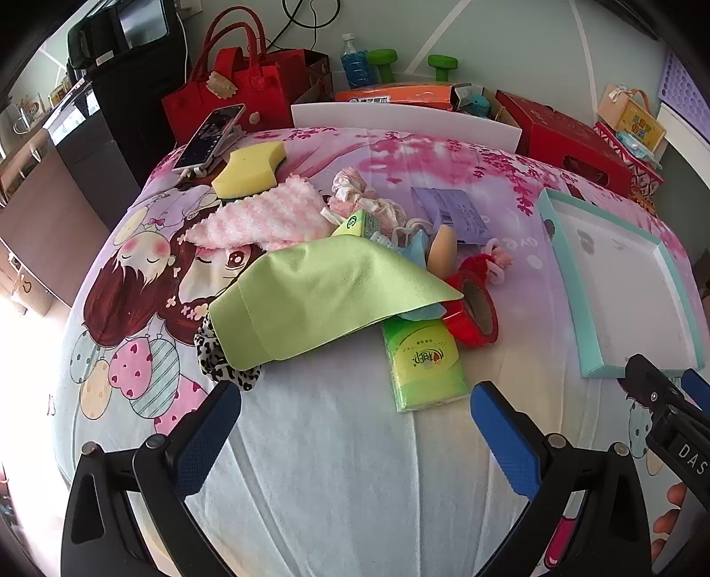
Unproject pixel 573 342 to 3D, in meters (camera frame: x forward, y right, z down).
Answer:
(0.188, 0.201, 0.034)

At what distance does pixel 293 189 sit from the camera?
0.267 metres

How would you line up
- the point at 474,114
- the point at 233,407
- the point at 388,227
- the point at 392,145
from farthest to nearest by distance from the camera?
the point at 474,114
the point at 392,145
the point at 388,227
the point at 233,407

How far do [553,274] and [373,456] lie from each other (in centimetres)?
24.2

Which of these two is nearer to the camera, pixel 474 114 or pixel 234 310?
pixel 234 310

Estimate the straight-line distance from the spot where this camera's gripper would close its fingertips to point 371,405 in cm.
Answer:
5.7

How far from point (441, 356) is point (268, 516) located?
0.162 metres

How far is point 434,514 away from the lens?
13.5cm

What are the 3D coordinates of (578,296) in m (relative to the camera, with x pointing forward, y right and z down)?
(0.188, 0.207, -0.008)

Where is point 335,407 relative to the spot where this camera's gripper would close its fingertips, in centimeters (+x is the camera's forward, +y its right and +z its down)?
(4.5, -1.2, 3.4)

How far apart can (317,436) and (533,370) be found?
0.565 feet

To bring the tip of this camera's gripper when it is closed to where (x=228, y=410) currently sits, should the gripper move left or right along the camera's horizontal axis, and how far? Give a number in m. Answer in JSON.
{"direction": "left", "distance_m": 0.049}

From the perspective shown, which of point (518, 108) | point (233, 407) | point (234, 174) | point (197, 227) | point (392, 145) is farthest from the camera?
point (518, 108)

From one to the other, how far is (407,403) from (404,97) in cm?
46.7

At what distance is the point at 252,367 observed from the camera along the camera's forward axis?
0.165 metres

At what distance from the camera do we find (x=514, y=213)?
0.270 metres

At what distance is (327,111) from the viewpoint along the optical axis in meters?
0.384

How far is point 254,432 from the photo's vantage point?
0.168 meters

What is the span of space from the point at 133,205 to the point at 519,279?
519 millimetres

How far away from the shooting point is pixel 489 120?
33.9cm

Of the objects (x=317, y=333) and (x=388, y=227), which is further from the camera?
(x=388, y=227)

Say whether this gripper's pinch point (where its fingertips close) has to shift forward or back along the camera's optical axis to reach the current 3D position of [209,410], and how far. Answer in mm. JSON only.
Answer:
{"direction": "back", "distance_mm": 49}

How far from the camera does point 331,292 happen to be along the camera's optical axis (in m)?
0.166

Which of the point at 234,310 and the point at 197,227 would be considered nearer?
the point at 234,310

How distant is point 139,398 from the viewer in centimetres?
17.6

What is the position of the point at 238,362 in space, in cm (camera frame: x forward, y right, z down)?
(15.8, -7.3, 3.6)

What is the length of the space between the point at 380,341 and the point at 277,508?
143 mm
